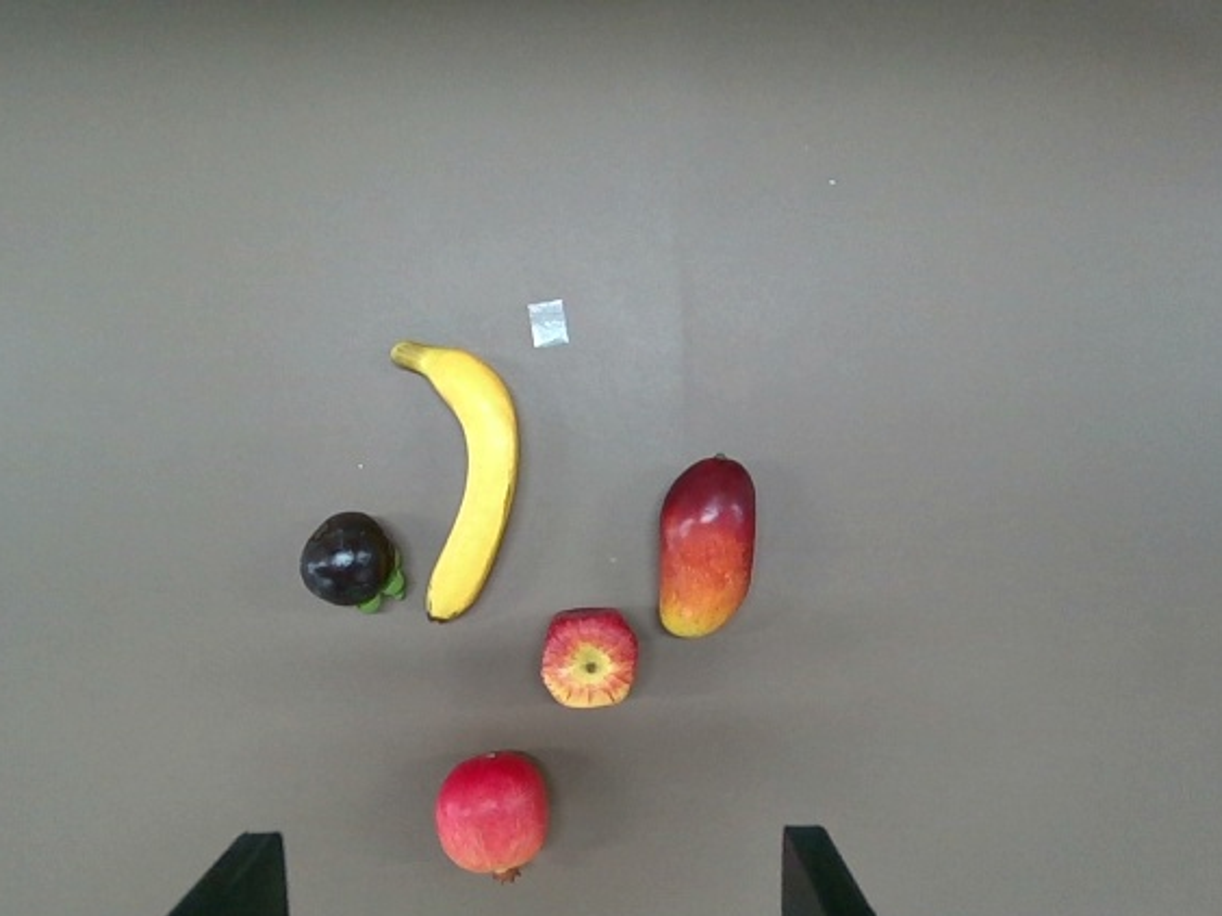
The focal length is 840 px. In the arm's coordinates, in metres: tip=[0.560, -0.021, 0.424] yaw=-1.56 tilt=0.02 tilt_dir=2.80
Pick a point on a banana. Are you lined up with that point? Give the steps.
Banana: pixel (467, 385)
Where the gripper would land: (583, 554)
Gap right in the image ~ -0.073 m
Gap up in the image ~ 0.117 m
Image right, in the arm's axes = (cos(yaw), sin(yaw)) = (cos(-1.56), sin(-1.56)) = (0.011, -1.000)
Image up, in the arm's axes = (-sin(yaw), cos(yaw)) = (1.000, 0.011)
Move = gap right * image right + gap up * image up = -0.073 * (0.011, -1.000) + 0.117 * (1.000, 0.011) = (0.116, 0.074) m
New position = tip + move = (0.560, -0.021) + (0.116, 0.074) = (0.676, 0.053) m
Distance to move = sqrt(0.116**2 + 0.074**2) = 0.138 m
Lined up (within 0.02 m)? 0.138 >= 0.02, so no
